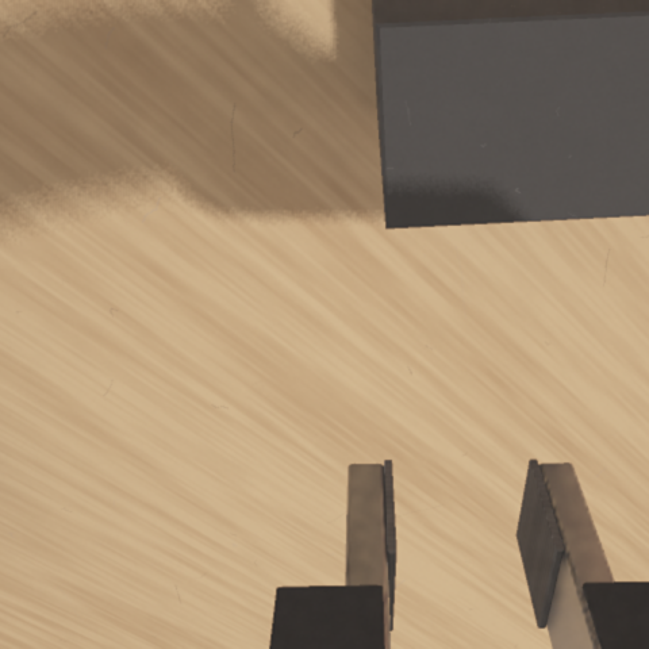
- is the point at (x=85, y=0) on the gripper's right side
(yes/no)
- no
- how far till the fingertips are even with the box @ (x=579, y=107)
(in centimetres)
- Still 5.9 centimetres.
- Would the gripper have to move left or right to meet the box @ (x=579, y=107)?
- The answer is right.
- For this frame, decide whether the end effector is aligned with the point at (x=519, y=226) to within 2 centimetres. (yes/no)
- no
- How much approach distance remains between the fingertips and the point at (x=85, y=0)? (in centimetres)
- Still 15.8 centimetres.
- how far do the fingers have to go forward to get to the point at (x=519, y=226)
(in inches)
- That'd be 6.3 inches.
